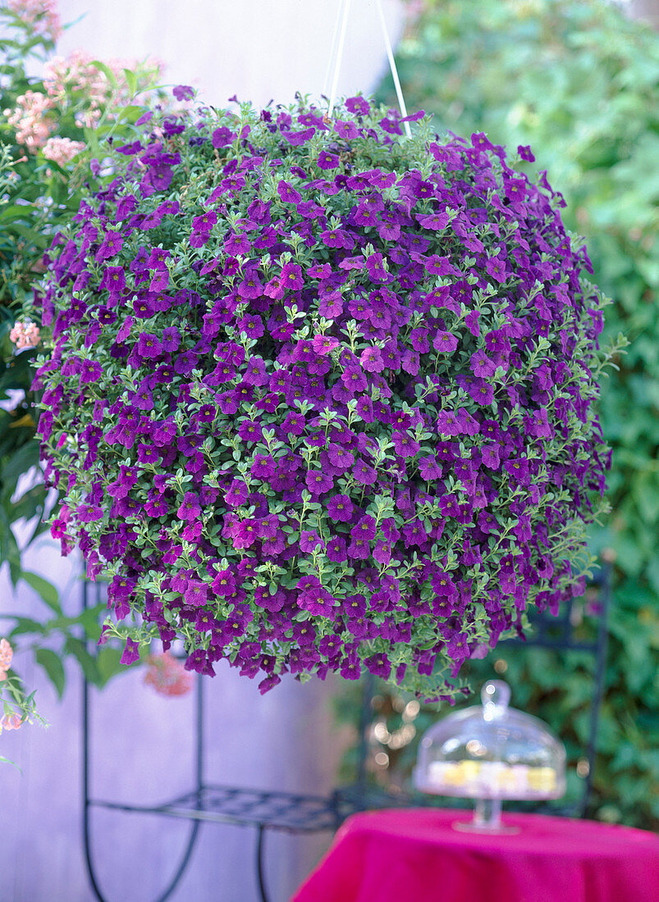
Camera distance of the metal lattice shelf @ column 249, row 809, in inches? 101.9 inches
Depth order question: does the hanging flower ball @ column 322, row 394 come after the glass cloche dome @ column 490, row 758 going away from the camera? no
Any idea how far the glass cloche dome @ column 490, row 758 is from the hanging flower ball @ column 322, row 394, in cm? 119.7 centimetres
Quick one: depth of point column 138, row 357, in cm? 142.4 centimetres
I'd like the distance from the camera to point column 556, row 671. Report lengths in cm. 302.6 centimetres
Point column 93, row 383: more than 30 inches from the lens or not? yes
